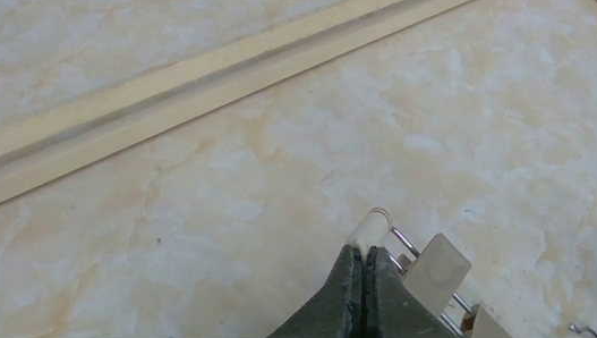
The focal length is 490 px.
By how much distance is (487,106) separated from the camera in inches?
13.85

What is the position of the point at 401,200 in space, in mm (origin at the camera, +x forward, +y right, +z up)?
(305, 66, -20)

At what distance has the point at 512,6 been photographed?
16.31 inches

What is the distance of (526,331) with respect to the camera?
10.40 inches

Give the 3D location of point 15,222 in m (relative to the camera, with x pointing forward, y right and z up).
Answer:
(0.282, -0.150, -0.029)

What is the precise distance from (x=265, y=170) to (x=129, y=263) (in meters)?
0.093

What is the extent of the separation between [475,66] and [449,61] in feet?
0.070

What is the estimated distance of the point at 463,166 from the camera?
12.68 inches

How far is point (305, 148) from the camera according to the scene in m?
0.320

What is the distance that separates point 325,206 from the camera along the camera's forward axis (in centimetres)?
29.9

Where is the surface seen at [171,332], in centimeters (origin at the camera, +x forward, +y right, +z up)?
(25.5, -6.4, -8.4)

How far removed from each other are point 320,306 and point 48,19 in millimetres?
339

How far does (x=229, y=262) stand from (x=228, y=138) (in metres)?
0.083

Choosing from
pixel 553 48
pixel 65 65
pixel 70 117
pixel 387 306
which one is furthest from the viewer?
pixel 553 48

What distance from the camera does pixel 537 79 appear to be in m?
0.370

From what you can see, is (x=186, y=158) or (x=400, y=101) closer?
(x=186, y=158)

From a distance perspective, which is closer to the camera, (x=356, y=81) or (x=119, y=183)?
(x=119, y=183)

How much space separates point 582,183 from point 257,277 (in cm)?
23.4

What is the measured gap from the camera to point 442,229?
29.6 centimetres

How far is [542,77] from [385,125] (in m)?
0.146

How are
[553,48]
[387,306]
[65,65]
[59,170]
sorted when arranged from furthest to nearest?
[553,48]
[65,65]
[59,170]
[387,306]

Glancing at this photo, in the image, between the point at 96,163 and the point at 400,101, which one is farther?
the point at 400,101

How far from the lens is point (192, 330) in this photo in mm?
256
